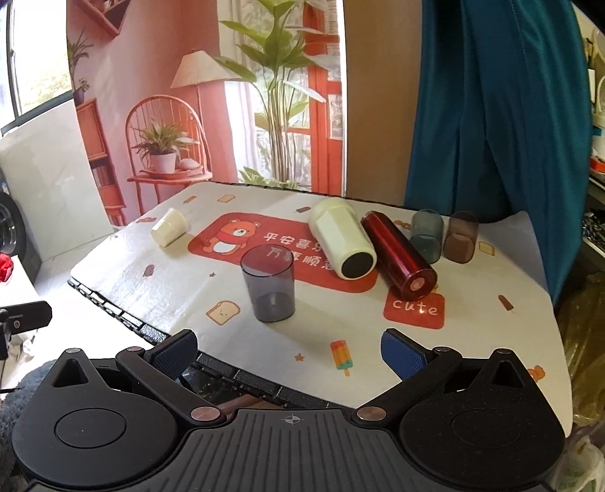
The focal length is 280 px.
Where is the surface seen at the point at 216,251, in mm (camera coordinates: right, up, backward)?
(-142, 25, -540)

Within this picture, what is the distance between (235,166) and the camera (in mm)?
982

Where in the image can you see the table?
(374, 340)

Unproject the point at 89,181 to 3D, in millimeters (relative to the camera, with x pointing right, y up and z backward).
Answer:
(-1305, 540, -1452)

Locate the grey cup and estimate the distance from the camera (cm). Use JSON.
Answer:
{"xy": [268, 288], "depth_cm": 35.1}

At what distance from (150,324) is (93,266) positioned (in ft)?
0.91

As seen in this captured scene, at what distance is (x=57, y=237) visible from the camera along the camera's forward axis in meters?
1.51

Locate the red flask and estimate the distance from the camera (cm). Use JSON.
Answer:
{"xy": [399, 256], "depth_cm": 41.1}

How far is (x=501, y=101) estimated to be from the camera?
32.0 centimetres

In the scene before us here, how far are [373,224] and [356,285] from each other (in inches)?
4.80

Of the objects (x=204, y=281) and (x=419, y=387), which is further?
(x=204, y=281)

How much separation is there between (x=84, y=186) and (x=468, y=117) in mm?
2007

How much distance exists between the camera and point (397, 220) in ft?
1.93

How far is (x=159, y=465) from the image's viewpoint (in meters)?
0.04

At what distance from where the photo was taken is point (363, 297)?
1.371 feet

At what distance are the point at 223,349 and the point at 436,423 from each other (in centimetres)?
34.5

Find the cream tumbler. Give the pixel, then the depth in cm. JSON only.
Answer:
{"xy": [340, 240], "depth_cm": 42.9}

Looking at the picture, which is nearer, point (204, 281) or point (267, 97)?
point (204, 281)

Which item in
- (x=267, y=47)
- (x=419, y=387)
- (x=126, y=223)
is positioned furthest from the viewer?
(x=126, y=223)

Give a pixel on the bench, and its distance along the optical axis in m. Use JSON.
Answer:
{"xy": [491, 340], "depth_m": 0.319}

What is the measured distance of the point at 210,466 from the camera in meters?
0.04

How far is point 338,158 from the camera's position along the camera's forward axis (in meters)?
0.86
